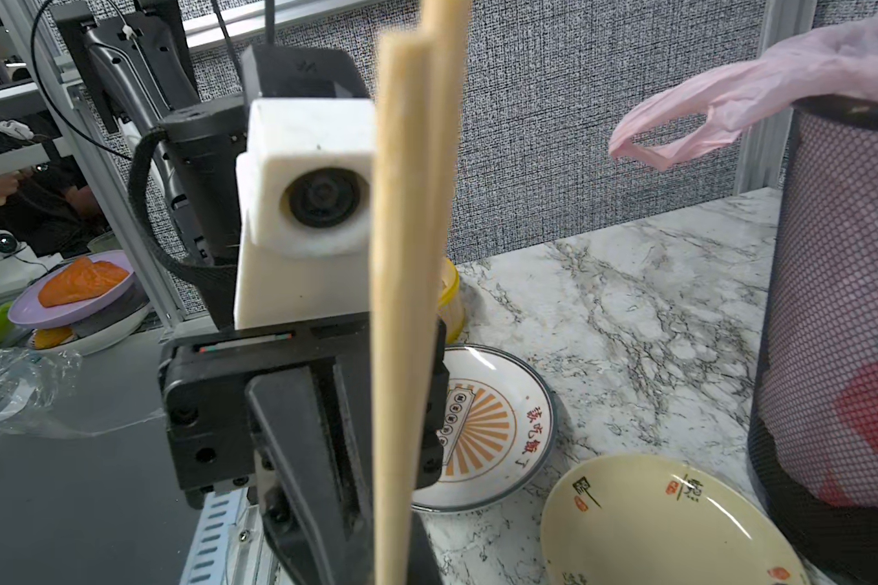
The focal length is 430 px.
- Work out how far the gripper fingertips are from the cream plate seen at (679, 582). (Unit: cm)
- Approx. 30 centimetres
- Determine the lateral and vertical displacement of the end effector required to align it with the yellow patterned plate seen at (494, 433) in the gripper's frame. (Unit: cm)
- Right by 10 centimetres, down by 21 centimetres
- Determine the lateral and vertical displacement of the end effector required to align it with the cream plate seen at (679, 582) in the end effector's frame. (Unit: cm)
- Right by 19 centimetres, down by 20 centimetres
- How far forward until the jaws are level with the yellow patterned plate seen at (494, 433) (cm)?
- Approx. 26 centimetres
